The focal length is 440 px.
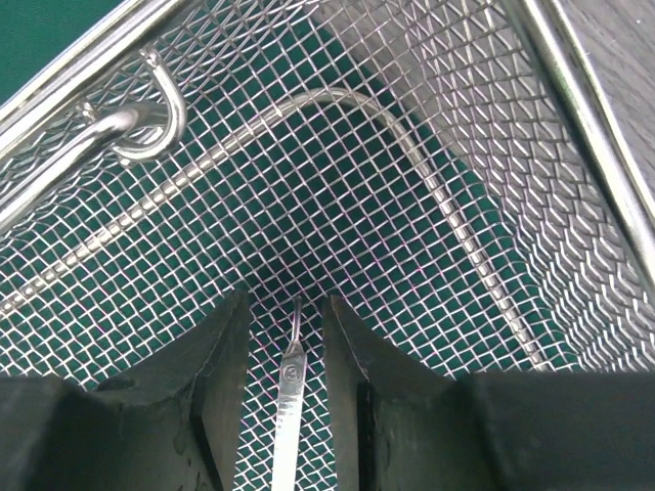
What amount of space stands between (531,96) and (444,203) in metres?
0.064

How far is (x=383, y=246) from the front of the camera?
0.149 metres

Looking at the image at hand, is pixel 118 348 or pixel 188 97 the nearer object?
pixel 188 97

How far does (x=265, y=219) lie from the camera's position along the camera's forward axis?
0.145 metres

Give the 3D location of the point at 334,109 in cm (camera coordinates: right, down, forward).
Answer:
(0.2, -4.1, 13.6)

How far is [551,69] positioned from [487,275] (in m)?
0.090

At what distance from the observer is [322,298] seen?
0.153m

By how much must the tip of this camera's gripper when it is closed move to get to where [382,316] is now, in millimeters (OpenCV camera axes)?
(33, 5, 7)

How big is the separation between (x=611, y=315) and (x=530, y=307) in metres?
0.044

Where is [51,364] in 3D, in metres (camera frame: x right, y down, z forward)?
(-0.102, 0.044, 0.155)

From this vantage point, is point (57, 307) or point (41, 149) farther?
point (57, 307)

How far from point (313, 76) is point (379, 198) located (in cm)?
4.3

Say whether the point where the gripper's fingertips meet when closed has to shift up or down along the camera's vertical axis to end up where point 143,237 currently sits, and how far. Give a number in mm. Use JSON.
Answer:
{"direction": "up", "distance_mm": 23}

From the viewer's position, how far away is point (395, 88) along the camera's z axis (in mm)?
136

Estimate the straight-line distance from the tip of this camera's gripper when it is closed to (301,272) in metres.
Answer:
0.012

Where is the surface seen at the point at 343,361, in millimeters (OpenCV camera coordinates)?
(3, 24, 90)

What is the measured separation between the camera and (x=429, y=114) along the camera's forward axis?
0.455 ft

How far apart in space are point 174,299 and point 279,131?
2.66 inches

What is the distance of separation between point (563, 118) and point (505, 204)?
68mm

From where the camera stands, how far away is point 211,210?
14.2cm

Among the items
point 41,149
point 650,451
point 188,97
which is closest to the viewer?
point 650,451

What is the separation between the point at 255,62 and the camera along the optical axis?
131mm

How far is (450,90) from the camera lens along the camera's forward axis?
5.39 inches

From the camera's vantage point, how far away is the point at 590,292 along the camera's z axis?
0.117 metres

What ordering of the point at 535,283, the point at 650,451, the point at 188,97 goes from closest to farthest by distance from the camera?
the point at 650,451 < the point at 188,97 < the point at 535,283

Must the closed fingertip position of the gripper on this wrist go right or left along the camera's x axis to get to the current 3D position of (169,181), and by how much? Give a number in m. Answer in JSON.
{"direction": "left", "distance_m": 0.036}
